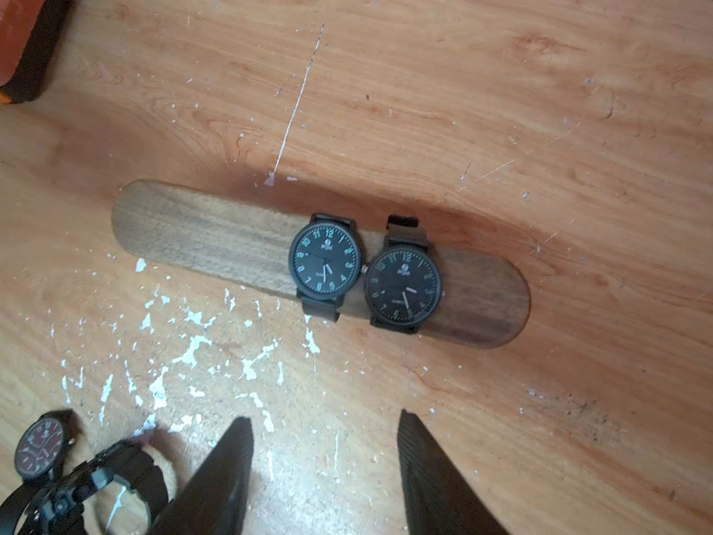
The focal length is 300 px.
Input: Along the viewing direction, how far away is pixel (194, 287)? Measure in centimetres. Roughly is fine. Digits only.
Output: 19
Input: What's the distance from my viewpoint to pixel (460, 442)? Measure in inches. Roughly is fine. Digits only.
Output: 7
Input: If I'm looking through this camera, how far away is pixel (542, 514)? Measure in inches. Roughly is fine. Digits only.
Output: 7
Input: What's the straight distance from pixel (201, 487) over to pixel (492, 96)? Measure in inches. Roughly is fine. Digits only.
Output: 10
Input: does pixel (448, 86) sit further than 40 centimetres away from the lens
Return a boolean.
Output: false
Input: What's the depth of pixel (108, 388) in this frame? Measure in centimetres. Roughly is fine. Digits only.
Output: 18
